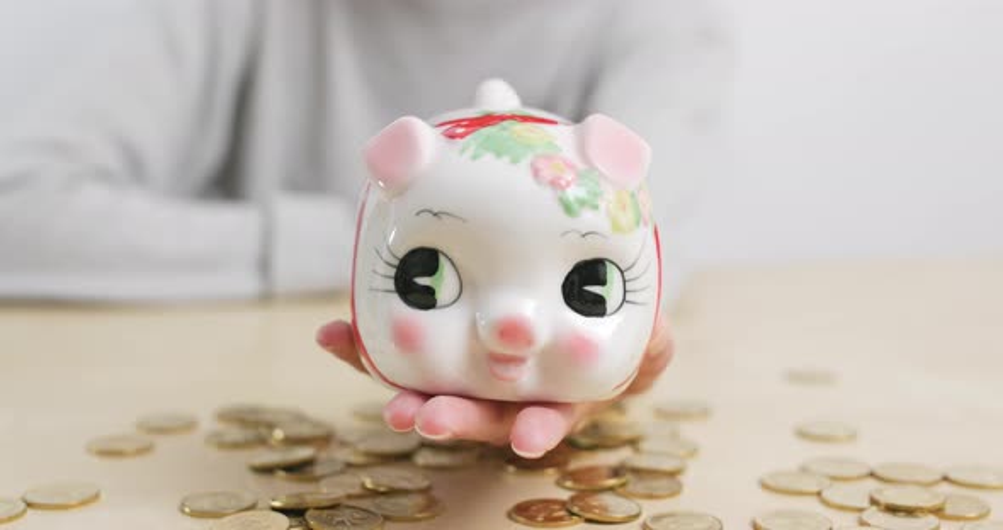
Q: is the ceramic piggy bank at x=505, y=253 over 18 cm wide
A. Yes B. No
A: B. No
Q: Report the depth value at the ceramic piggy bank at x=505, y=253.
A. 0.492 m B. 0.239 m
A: A. 0.492 m
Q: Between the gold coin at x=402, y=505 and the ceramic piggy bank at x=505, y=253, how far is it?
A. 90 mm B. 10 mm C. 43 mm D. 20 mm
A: A. 90 mm
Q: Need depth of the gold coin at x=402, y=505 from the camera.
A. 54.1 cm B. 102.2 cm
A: A. 54.1 cm
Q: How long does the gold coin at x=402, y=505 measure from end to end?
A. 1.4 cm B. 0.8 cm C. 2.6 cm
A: C. 2.6 cm
